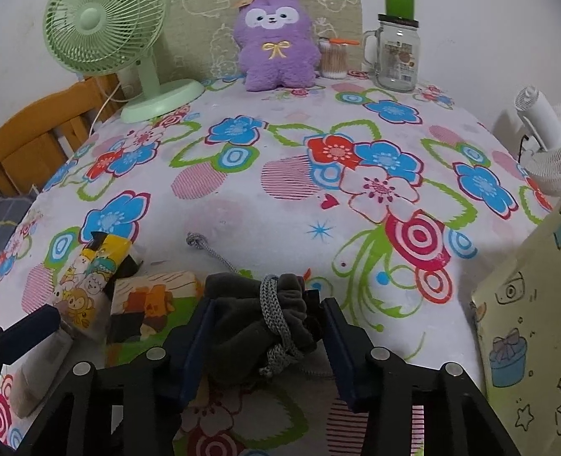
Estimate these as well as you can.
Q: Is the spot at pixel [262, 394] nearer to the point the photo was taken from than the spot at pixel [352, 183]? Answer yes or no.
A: yes
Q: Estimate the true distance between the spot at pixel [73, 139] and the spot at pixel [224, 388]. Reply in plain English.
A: The real-world distance between the spot at pixel [73, 139] and the spot at pixel [224, 388] is approximately 78 cm.
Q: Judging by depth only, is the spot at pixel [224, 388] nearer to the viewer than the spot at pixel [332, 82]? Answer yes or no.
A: yes
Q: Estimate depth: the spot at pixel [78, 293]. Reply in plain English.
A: The camera sees the spot at pixel [78, 293] at a depth of 13 cm.
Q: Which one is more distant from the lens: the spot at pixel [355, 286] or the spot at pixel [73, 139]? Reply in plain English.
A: Of the spot at pixel [355, 286] and the spot at pixel [73, 139], the camera is farther from the spot at pixel [73, 139].
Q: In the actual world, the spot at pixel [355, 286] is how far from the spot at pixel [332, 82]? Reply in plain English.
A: The direct distance between the spot at pixel [355, 286] and the spot at pixel [332, 82] works out to 40 cm.
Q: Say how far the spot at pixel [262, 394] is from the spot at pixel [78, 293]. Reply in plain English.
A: In the real scene, the spot at pixel [262, 394] and the spot at pixel [78, 293] are separated by 13 cm, point to point.
